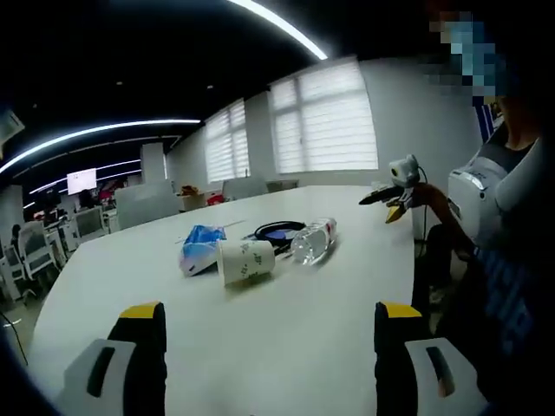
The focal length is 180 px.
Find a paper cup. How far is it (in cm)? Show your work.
Position in the image: (244, 259)
Edges: (245, 240), (245, 278)
Size in the image = 278 - 240 = 38 px
True size ≈ 5.8 cm
Distance from the camera = focal length * true size / size in the image = 180 * 5.8 / 38 = 27.5 cm
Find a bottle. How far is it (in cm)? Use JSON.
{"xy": [310, 243], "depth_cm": 31.1}
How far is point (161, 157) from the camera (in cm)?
478.7
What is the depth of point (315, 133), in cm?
245.2
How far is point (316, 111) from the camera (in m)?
2.325
